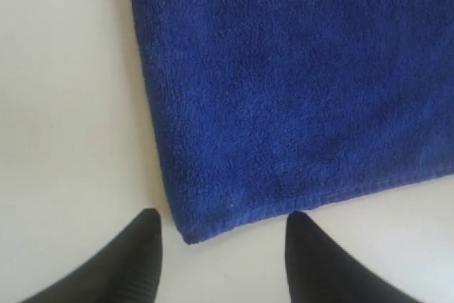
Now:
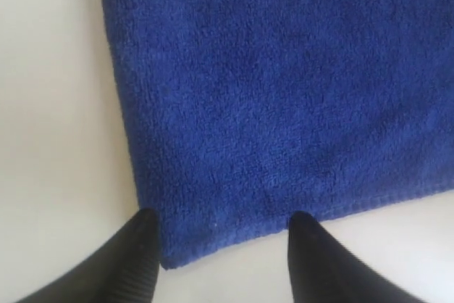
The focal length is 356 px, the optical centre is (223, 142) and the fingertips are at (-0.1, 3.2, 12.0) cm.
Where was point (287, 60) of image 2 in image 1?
[295, 57]
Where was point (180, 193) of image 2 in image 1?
[201, 177]
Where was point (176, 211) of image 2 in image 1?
[197, 192]
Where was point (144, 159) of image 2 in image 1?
[169, 147]
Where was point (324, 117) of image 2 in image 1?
[329, 109]
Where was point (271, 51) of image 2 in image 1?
[281, 49]
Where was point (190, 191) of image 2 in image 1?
[210, 174]
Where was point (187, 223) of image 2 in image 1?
[207, 203]
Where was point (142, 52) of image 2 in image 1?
[167, 52]
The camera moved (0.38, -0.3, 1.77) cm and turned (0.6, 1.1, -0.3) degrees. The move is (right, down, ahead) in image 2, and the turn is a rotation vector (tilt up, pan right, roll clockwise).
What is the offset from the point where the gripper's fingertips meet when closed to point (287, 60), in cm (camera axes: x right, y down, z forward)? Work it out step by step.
In image 1: (295, 57)
Lens distortion: small
Corrected for the turn = (295, 57) rotated by (-0.6, -1.1, 0.3) degrees = (288, 62)
Disparity in y = 62 − 60 = 2 px, too small to triangulate
Estimated depth ≈ 15.6 cm
Right of the camera = (x − centre x) × depth / focal length = (287 − 223) × 15.6 / 356 = 2.8 cm
Down from the camera = (y − centre y) × depth / focal length = (60 − 142) × 15.6 / 356 = -3.6 cm
From the fingertips = (right, down, depth) − fingertips = (2.8, -3.6, 15.6) − (-0.1, 3.2, 12.0) = (2.9, -6.8, 3.6) cm
Between the fingers? no
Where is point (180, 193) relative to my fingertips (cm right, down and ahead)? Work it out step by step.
In image 1: (201, 177)
Lens distortion: small
Corrected for the turn = (201, 177) rotated by (-0.6, -1.1, 0.3) degrees = (194, 181)
Disparity in x = 194 − 180 = 14 px
Pixels from centre = 194 − 223 = -29 px
Depth = (focal length × move right − pixels from centre × move ahead) / disparity = (356 × 0.38 − (-29) × 1.77) / 14 = (135.28 − (-51.33)) / 14 = 186.61 / 14 = 13.3 cm
Right of the camera = (x − centre x) × depth / focal length = (180 − 223) × 13.3 / 356 = -1.6 cm
Down from the camera = (y − centre y) × depth / focal length = (193 − 142) × 13.3 / 356 = 1.9 cm
From the fingertips = (right, down, depth) − fingertips = (-1.6, 1.9, 13.3) − (-0.1, 3.2, 12.0) = (-1.5, -1.3, 1.3) cm
Between the fingers? no
